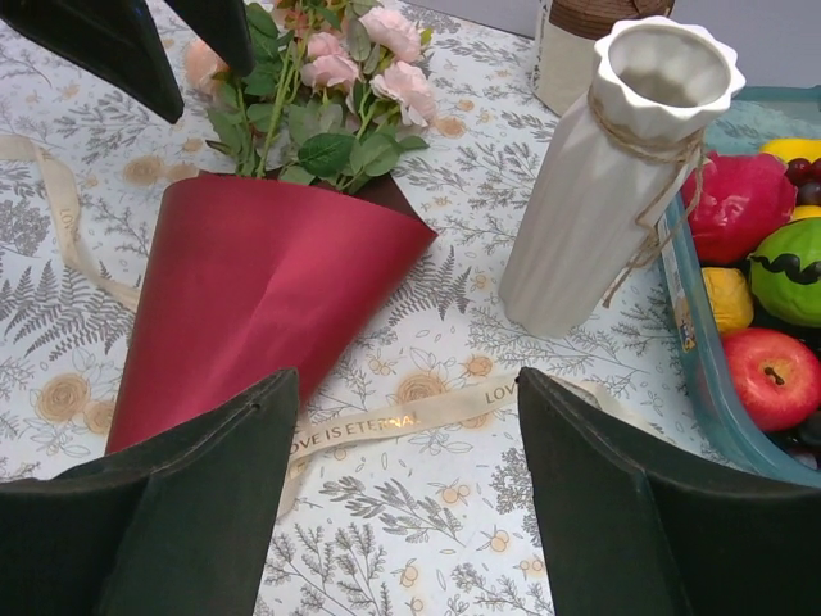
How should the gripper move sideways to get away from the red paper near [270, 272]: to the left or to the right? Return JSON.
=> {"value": "right"}
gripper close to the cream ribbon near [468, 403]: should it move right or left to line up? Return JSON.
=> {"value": "right"}
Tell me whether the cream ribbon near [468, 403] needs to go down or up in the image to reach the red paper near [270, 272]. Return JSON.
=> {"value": "up"}
